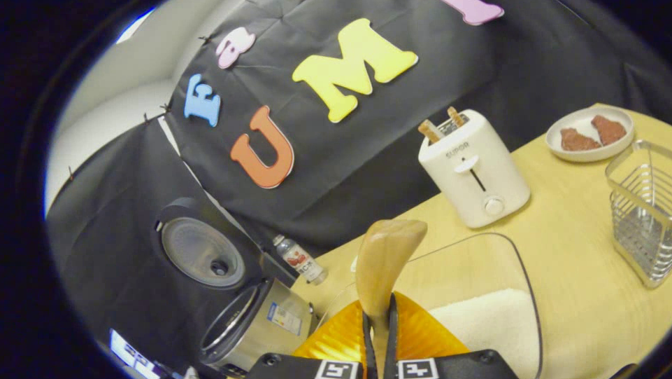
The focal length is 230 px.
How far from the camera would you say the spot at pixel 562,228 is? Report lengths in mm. Looking through the camera, the spot at pixel 562,228 is about 177 millimeters away.
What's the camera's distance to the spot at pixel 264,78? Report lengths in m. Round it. The range from the camera to the spot at pixel 264,78 is 0.72 meters.
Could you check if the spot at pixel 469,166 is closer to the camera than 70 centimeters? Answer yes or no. Yes.
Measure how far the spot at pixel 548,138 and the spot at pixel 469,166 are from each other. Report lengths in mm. The actual distance between the spot at pixel 548,138 and the spot at pixel 469,166 is close to 291 millimeters.
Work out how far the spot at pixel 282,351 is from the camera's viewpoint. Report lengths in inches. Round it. The range from the camera to the spot at pixel 282,351 is 9 inches.
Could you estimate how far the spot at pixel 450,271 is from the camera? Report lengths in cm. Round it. Looking through the camera, the spot at pixel 450,271 is about 29 centimeters away.
